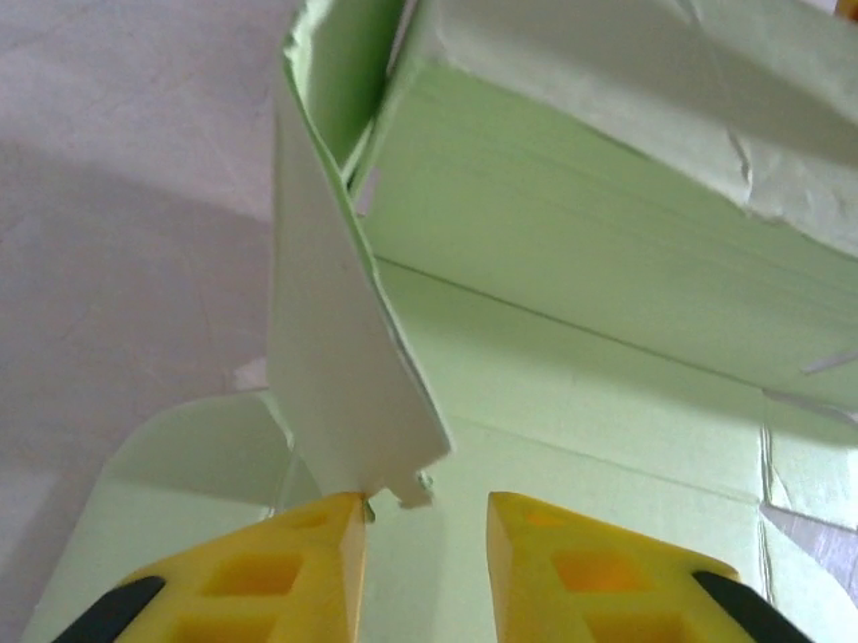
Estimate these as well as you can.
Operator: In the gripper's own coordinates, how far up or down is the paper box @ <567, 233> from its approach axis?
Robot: 3.8 cm up
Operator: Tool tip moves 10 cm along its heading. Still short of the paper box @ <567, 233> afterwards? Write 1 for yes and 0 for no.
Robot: 0
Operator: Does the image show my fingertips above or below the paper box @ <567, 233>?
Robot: below
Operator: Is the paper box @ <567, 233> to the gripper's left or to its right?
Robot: right
